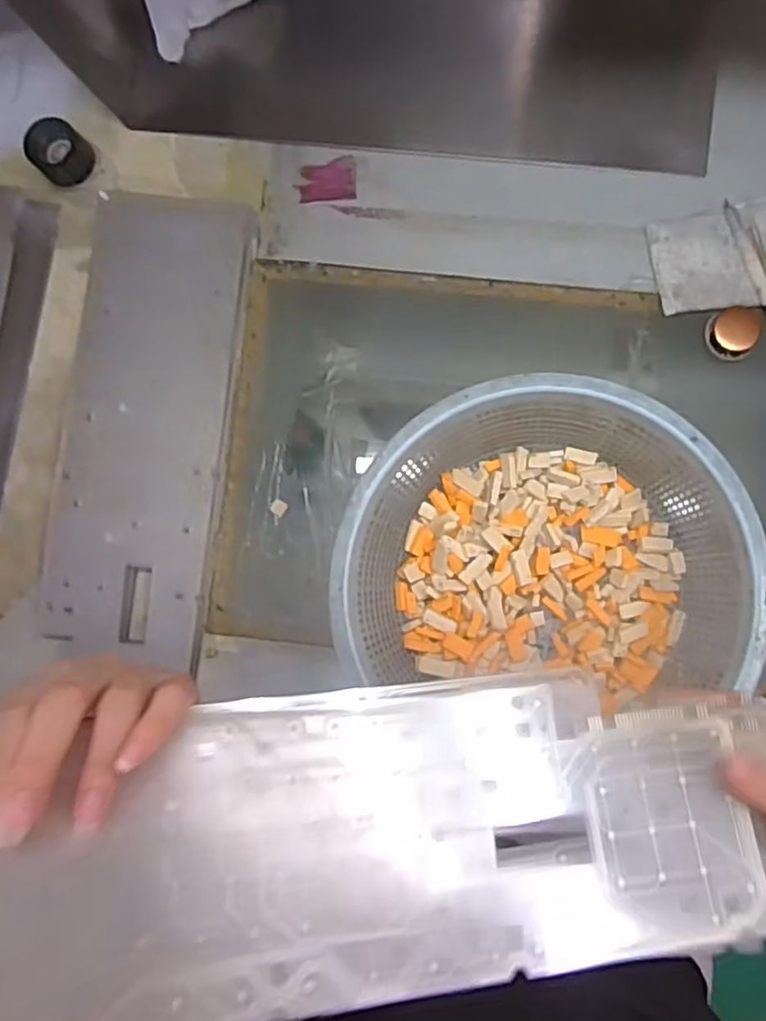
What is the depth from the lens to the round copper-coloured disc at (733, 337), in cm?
47.2
